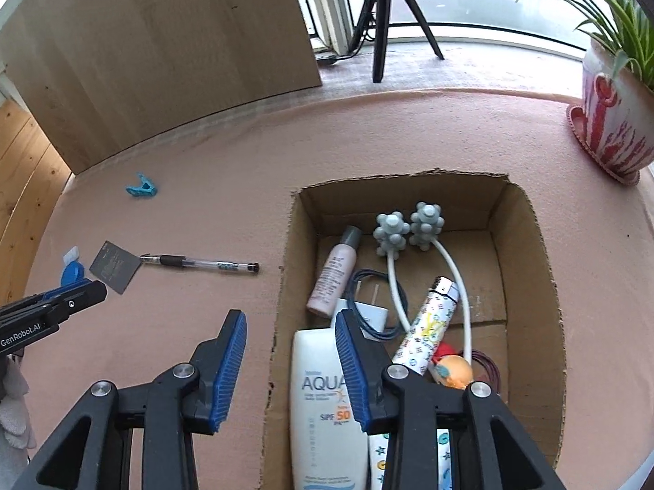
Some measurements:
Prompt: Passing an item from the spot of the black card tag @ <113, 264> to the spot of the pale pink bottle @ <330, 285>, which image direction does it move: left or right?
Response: right

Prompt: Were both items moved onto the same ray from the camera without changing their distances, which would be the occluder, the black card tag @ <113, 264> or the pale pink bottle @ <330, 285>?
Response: the pale pink bottle

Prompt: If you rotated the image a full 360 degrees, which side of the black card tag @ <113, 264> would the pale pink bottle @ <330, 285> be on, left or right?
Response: right

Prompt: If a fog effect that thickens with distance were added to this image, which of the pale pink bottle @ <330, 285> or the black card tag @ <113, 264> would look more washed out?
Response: the black card tag

